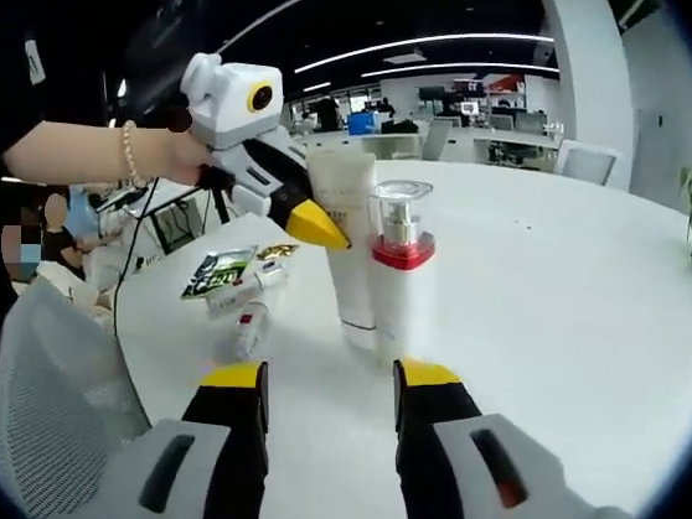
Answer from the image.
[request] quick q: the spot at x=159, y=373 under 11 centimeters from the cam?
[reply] No
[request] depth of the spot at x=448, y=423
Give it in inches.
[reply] 2.4 inches
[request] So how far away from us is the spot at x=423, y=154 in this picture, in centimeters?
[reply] 204.5 centimeters
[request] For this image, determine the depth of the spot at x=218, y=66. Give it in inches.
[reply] 5.8 inches
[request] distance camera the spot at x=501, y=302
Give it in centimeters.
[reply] 27.9 centimeters
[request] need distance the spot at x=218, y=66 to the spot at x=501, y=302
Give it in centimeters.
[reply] 38.0 centimeters
